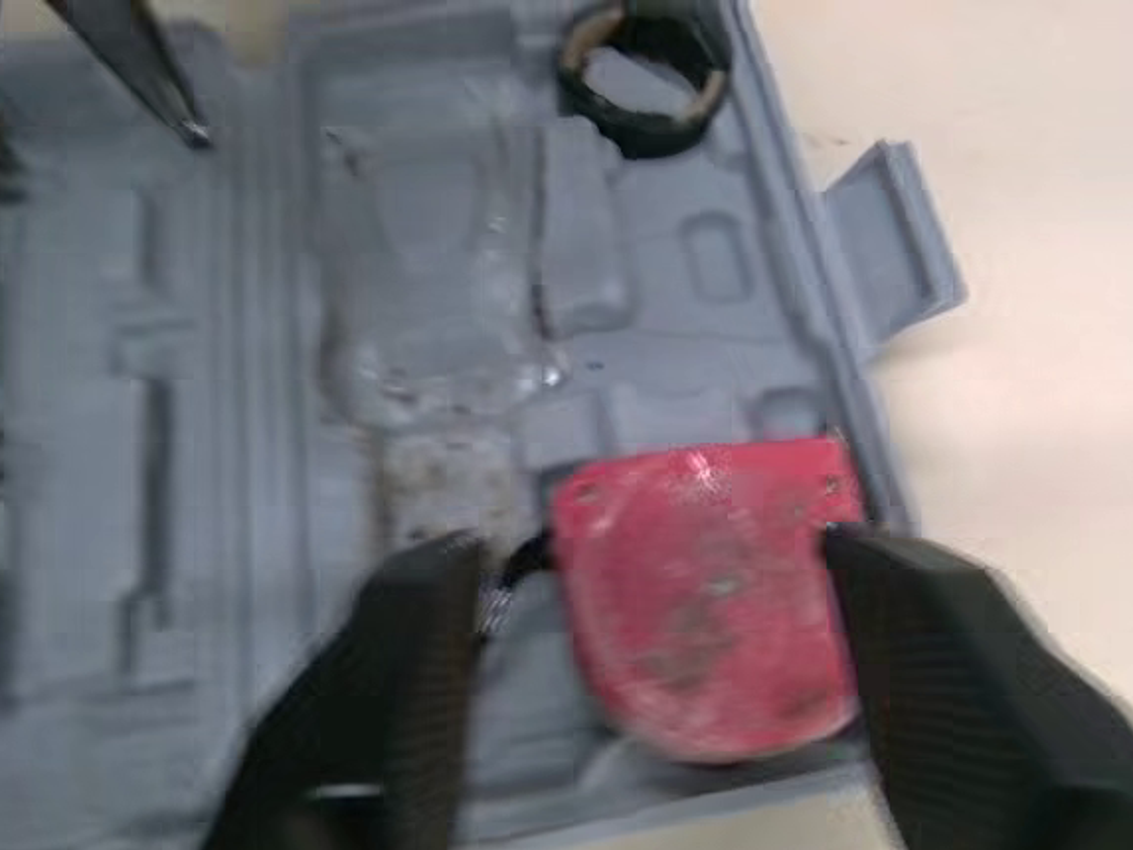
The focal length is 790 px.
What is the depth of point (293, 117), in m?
0.197
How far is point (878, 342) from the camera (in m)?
0.171
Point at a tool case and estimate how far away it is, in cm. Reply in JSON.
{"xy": [188, 528], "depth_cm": 16.1}
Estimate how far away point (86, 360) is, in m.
0.177
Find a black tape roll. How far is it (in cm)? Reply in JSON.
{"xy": [677, 34], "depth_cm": 20.4}
